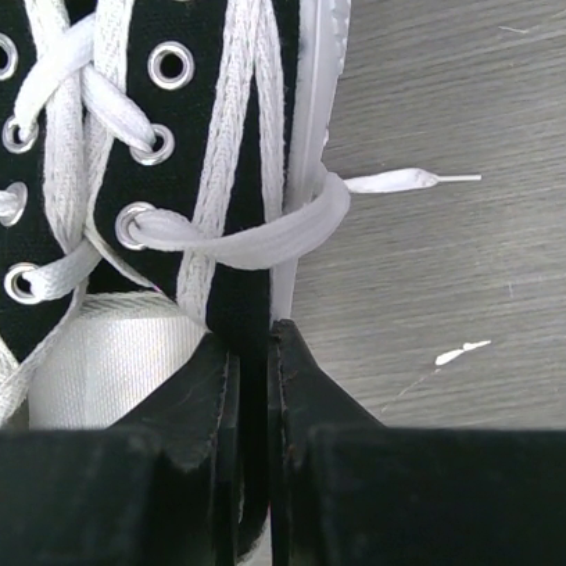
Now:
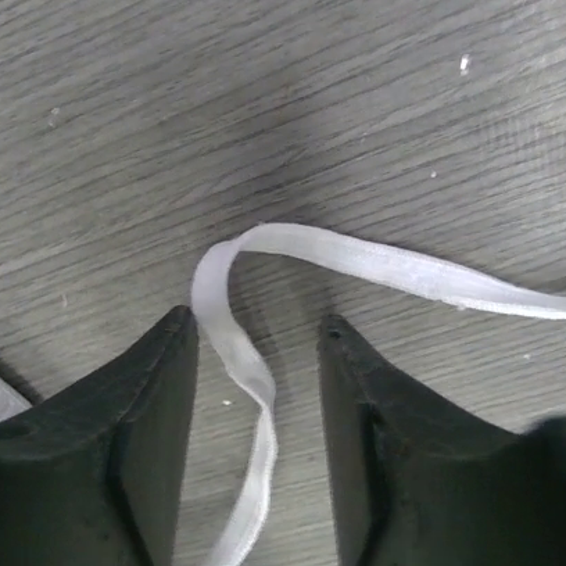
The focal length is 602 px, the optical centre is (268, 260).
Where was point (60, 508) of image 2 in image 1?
on the gripper
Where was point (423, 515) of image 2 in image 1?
on the gripper
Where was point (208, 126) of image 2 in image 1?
hidden
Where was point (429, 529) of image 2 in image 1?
on the gripper
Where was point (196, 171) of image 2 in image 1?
hidden
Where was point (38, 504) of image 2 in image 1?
on the gripper
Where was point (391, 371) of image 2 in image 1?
on the gripper
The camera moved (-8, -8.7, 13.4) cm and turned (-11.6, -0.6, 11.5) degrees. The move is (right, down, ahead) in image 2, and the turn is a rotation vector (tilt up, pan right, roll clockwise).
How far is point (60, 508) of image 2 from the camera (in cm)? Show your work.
Same point in image 1: it moves with the camera, so can't triangulate
Depth by eye ~ 5.3 cm
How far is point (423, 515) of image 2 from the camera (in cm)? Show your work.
Same point in image 1: it moves with the camera, so can't triangulate
Depth by eye ~ 5.5 cm
